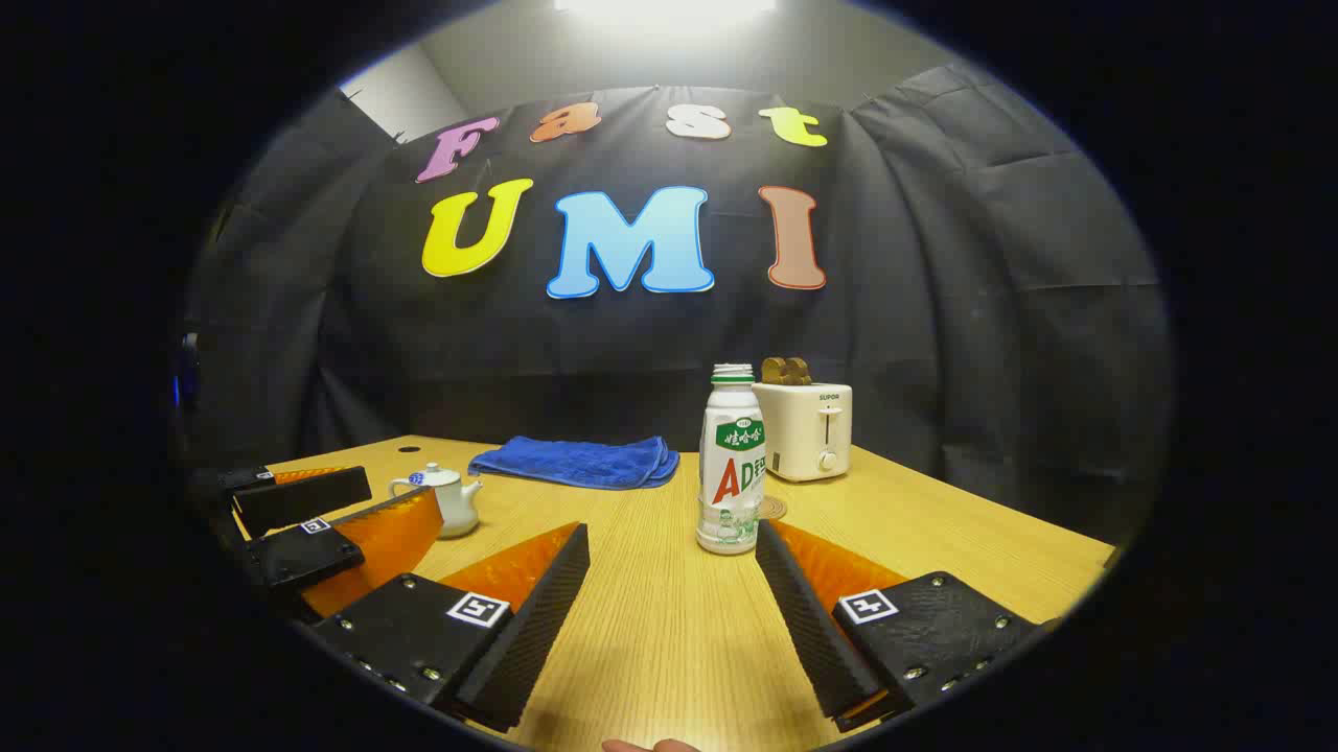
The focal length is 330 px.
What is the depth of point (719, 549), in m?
0.280
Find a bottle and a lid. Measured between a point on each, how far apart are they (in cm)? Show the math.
Bottle: at (732, 447), depth ≈ 27.2 cm
Lid: at (732, 372), depth ≈ 28.4 cm
Offset in the image plane ≈ 7.2 cm
Depth offset = 28.4 − 27.2 = 1.2 cm
Distance = √(offset in the image plane² + depth offset²) = √(7.2² + 1.2²) = 7.3 cm
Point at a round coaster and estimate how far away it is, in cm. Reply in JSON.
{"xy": [774, 508], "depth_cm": 38.2}
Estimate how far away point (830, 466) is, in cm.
45.2
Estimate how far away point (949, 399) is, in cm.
56.4
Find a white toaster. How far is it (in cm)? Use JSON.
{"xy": [806, 410], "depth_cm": 45.6}
